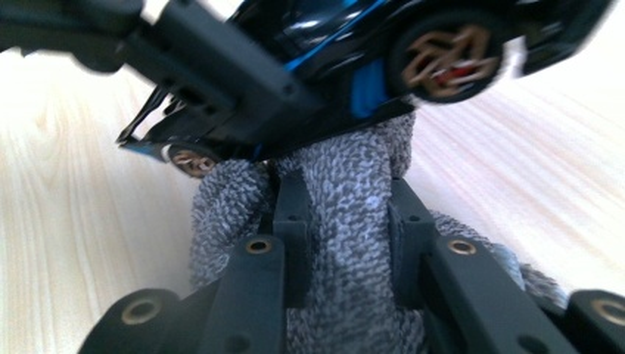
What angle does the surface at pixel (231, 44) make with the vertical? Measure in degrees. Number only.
40
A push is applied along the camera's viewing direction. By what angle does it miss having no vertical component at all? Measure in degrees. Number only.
56
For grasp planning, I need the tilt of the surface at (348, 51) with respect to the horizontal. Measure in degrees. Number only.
72
